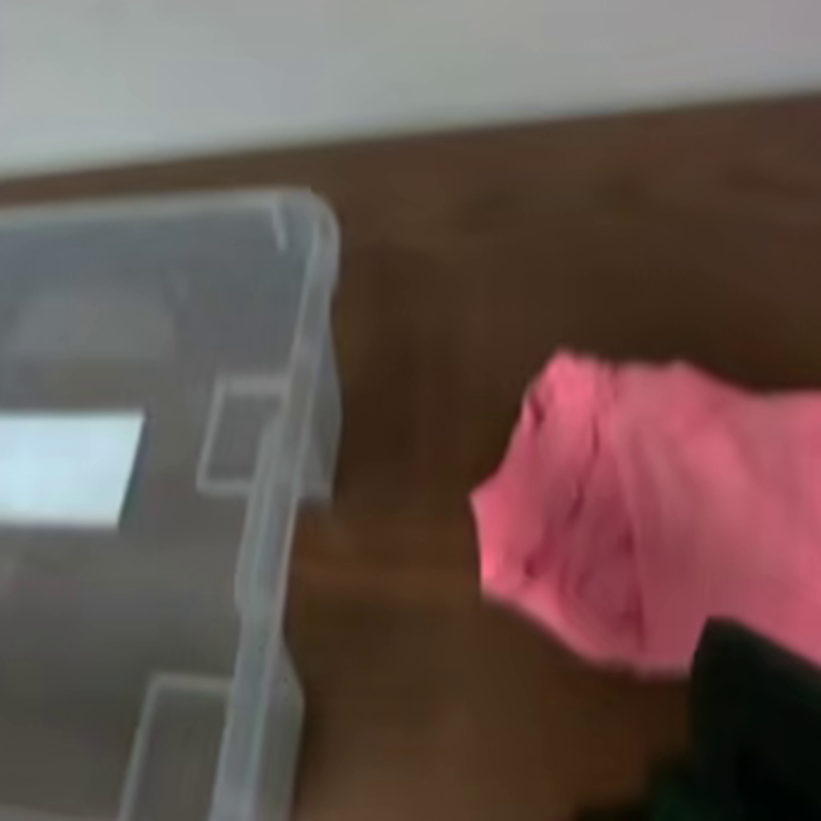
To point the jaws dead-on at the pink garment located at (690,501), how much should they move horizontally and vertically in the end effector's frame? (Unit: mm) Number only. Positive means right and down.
(+165, +112)

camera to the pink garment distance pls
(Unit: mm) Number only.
334

